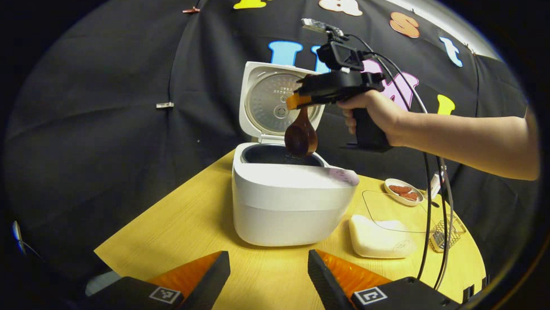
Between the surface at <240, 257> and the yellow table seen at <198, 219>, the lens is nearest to the surface at <240, 257>.
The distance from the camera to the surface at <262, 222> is 0.280 m.
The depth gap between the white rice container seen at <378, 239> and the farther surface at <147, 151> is 0.442 m.
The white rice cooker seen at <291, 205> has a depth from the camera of 0.268 m.
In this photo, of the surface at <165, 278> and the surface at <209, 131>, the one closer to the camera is the surface at <165, 278>.
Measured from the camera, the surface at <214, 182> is 0.544 m away.
